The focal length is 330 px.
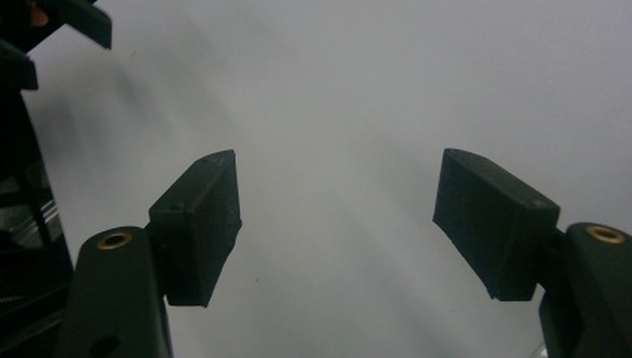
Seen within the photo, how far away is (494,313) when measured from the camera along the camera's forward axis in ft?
0.521

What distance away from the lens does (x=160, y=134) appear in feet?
0.926

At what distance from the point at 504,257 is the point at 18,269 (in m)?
0.425

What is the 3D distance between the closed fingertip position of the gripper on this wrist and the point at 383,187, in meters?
0.098

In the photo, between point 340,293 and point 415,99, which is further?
point 415,99

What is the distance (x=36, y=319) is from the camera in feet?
0.817

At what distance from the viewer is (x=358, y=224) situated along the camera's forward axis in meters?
0.198

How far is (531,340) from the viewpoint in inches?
5.91

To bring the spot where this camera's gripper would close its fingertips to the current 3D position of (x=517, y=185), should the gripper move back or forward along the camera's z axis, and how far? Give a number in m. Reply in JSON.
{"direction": "back", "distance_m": 0.034}

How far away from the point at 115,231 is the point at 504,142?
8.02 inches

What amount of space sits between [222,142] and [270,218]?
81 millimetres

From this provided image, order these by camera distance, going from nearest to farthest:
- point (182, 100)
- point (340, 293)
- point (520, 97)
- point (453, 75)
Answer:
point (340, 293) → point (520, 97) → point (453, 75) → point (182, 100)

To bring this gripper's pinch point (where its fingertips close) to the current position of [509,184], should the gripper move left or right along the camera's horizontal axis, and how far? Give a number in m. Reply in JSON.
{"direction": "right", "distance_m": 0.039}

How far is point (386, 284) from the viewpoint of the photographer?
179 millimetres

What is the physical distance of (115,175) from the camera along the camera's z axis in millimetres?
277

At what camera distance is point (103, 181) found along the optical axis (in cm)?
27.7

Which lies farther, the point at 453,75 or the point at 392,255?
the point at 453,75

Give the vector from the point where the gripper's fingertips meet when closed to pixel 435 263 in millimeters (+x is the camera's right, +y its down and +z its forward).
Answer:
(57, 40, 64)

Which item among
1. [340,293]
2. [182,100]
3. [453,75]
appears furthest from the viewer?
[182,100]

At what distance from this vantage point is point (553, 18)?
0.223 meters

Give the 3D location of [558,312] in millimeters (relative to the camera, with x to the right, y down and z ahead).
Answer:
(50, 27, 66)

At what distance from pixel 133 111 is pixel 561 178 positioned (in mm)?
341

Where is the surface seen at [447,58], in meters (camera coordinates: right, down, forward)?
(0.096, -0.086, 0.233)

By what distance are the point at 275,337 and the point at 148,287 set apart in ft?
0.475

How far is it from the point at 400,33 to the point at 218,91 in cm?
16.0

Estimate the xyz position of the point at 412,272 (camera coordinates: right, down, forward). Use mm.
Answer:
(53, 51, 178)

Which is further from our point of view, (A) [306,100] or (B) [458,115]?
(A) [306,100]
